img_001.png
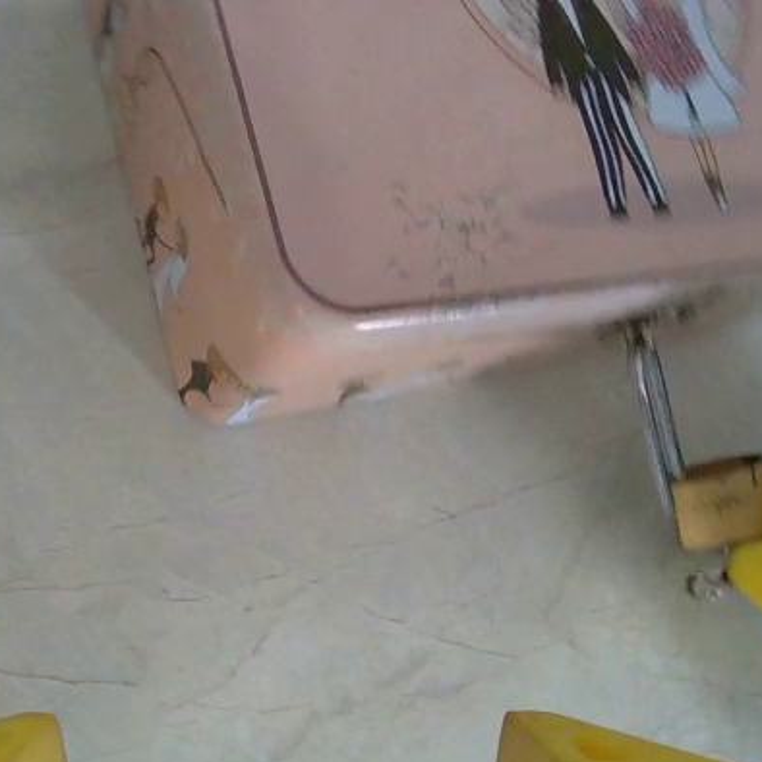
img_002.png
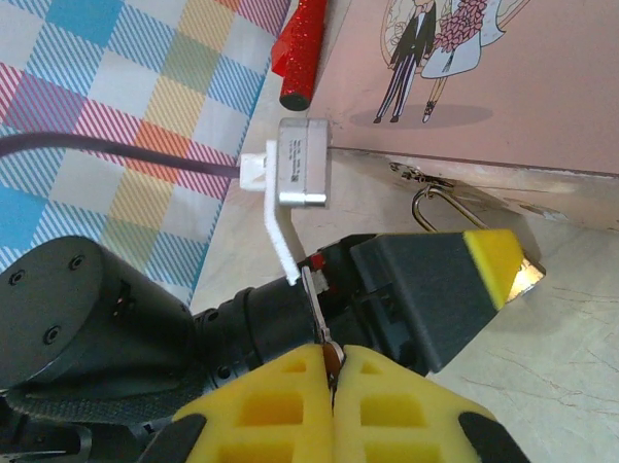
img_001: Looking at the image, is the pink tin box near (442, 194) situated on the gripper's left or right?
Right
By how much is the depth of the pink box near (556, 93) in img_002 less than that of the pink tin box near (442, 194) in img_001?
3.4 cm
